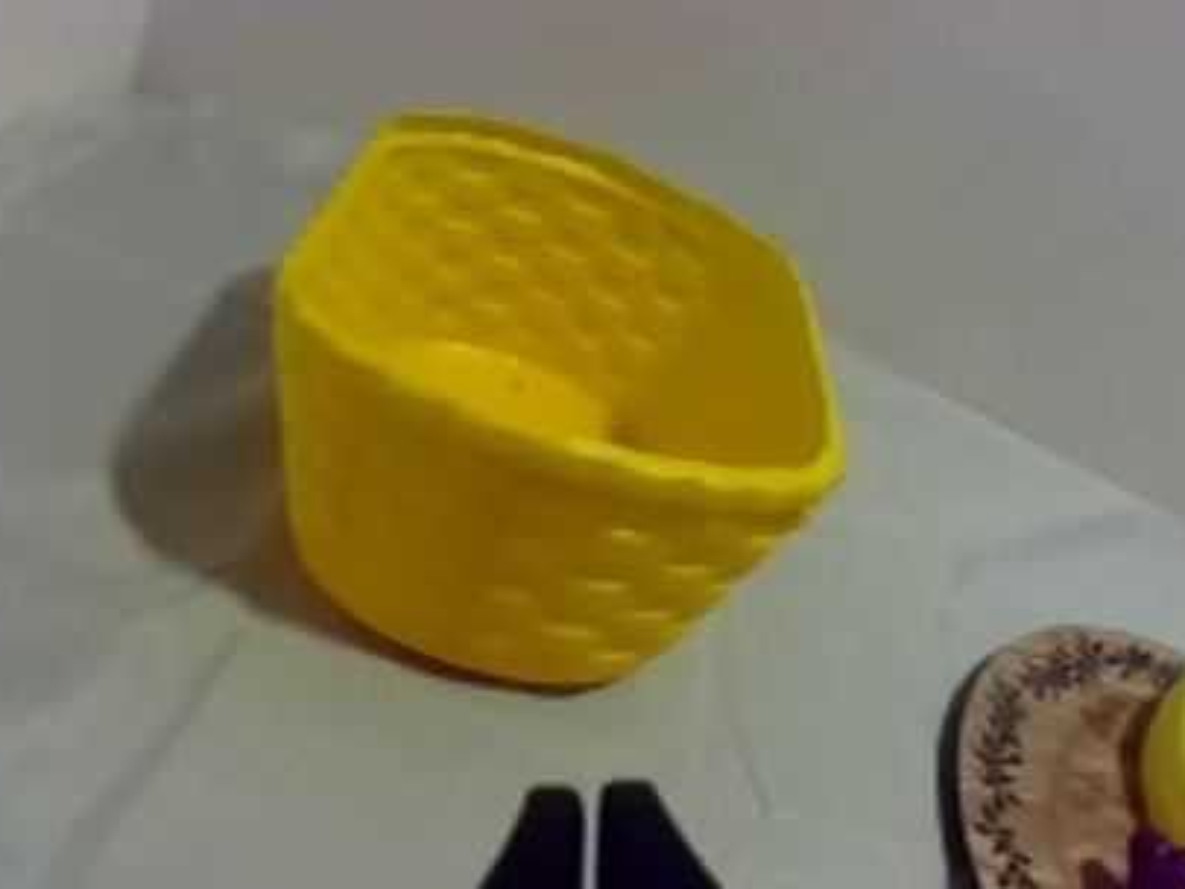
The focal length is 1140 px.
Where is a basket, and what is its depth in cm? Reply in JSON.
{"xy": [498, 337], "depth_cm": 52.9}
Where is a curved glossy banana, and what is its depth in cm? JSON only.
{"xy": [1183, 770], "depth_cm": 42.8}
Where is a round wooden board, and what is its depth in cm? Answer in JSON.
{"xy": [1060, 697], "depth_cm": 47.5}
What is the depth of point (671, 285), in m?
0.50
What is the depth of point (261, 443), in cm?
45.6
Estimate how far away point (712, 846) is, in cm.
36.4
